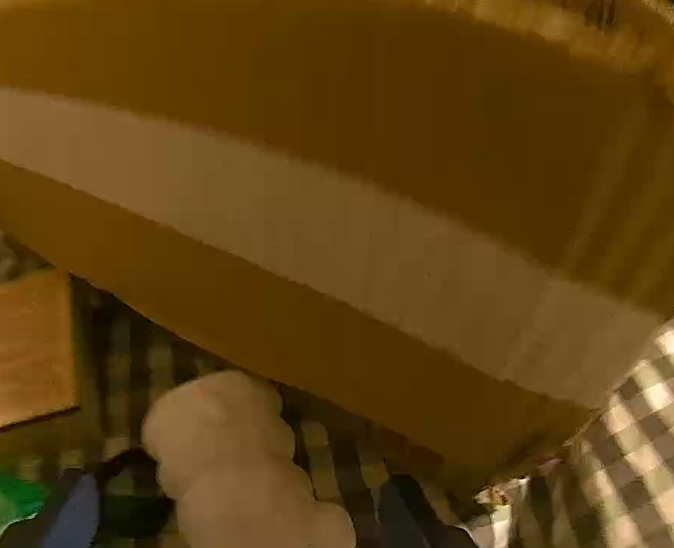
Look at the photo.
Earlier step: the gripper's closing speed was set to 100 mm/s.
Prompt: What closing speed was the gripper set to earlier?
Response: 100 mm/s

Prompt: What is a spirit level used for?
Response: It is used to check whether a surface is perfectly horizontal or vertical.

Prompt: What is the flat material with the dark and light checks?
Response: It is a checkered cloth.

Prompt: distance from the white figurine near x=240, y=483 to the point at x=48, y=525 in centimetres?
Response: 6.6 centimeters.

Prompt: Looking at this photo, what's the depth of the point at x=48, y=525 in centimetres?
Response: 7.4 centimeters.

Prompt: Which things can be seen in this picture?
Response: Brown striped panel, pale lumpy object, checked cloth, wooden piece, green item, gripper tips

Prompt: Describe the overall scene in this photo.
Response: A large brown surface with a paler stripe fills much of the view, tilted above a checkered cloth. A pale, lumpy object sits below it, with a piece of wood and something green off to the left. The tips of a dark gripper show along the bottom edge.

